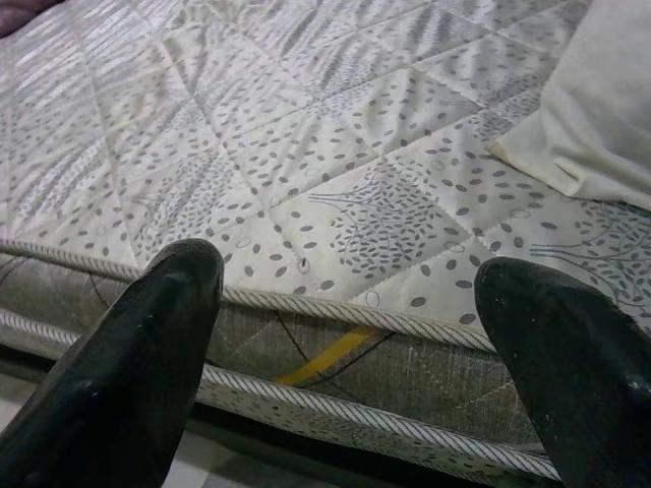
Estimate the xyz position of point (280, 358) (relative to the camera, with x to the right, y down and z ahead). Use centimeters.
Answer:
(-2.9, 6.9, 25.1)

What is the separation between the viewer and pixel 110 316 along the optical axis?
66 millimetres

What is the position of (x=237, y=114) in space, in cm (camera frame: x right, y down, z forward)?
(-8.5, -12.1, 38.2)

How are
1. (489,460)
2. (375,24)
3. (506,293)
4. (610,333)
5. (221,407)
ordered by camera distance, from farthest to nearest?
1. (375,24)
2. (221,407)
3. (489,460)
4. (506,293)
5. (610,333)

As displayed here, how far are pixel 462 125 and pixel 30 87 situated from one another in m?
0.52

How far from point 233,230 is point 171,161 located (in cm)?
11.4

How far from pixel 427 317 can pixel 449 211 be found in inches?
3.05

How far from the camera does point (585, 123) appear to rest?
25.2cm

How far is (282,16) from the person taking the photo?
1.683 feet

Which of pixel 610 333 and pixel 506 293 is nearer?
pixel 610 333

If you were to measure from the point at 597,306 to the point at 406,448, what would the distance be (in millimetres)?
278

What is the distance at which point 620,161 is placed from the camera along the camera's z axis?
0.25 metres

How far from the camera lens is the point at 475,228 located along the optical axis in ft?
0.83

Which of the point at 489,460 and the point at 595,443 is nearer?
the point at 595,443

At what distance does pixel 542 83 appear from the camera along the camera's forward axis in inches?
13.27

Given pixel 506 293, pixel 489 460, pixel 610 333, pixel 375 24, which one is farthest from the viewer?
pixel 375 24

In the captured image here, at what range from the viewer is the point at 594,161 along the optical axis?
0.850 ft

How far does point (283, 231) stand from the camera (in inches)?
10.88

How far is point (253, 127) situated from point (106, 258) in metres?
0.16

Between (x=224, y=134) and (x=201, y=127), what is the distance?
30 millimetres

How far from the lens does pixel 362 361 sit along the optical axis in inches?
9.15

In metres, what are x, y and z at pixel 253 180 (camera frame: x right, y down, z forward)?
(-0.057, -0.049, 0.316)

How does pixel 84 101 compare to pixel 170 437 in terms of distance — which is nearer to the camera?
pixel 170 437
